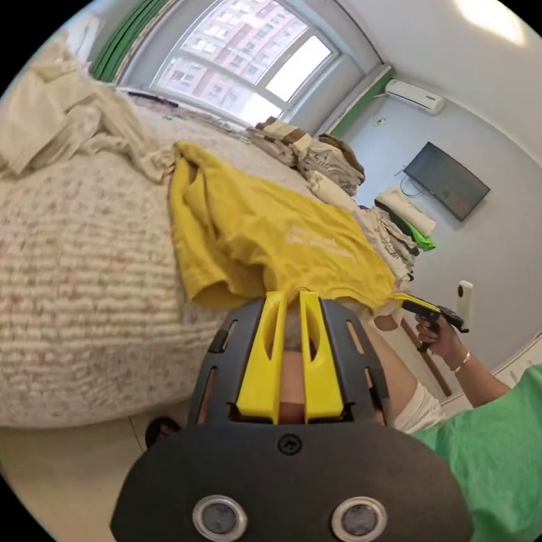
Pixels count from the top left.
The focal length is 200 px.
Pixel 183,261 vs pixel 217,210, which is nearer the lens? Answer in a sentence.
Answer: Between pixel 217,210 and pixel 183,261, the nearer to the camera turns out to be pixel 183,261.
nearer the camera? pixel 351,123 or pixel 323,180
Answer in a sentence.
Answer: Pixel 351,123 and pixel 323,180 differ in depth, and the closer of them is pixel 323,180.
How far does pixel 336,383 lie from the point of view of this shot? Answer in a sentence.
Answer: The camera depth at pixel 336,383 is 63 mm.
need distance pixel 254,158 to pixel 425,158
Answer in a sentence.
Answer: The distance from pixel 254,158 to pixel 425,158 is 2381 mm.
What is the distance between pixel 217,210 and pixel 336,383, measured point to point? Answer in a sentence.
Answer: Taking depth into account, pixel 217,210 and pixel 336,383 are 194 mm apart.
Looking at this photo, is pixel 254,158 farther from the camera than pixel 425,158? True or false?
Answer: false
